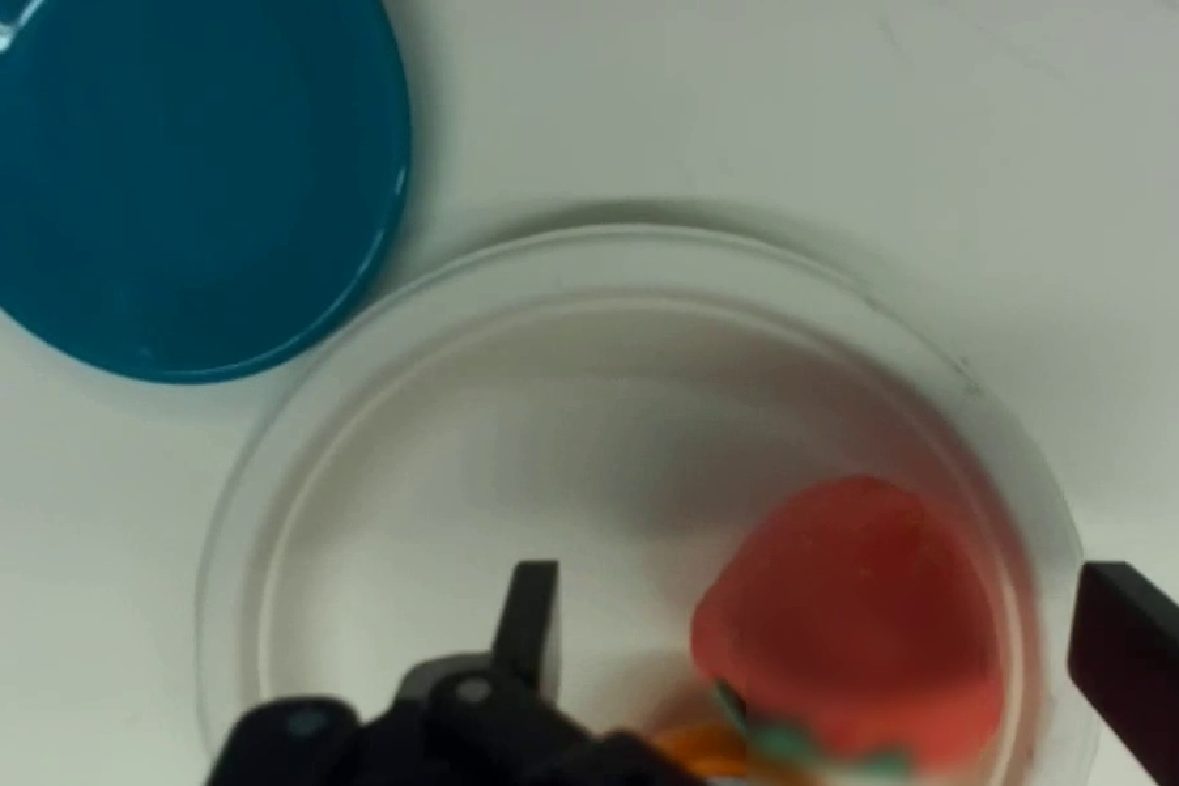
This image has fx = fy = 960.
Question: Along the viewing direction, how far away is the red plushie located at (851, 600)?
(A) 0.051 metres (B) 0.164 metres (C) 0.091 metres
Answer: (B)

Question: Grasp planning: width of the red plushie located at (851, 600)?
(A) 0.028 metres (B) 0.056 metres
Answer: (B)

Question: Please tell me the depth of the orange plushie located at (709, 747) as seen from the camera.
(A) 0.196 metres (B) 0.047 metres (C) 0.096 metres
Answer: (A)

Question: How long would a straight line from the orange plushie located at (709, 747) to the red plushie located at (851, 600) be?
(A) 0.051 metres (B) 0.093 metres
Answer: (A)

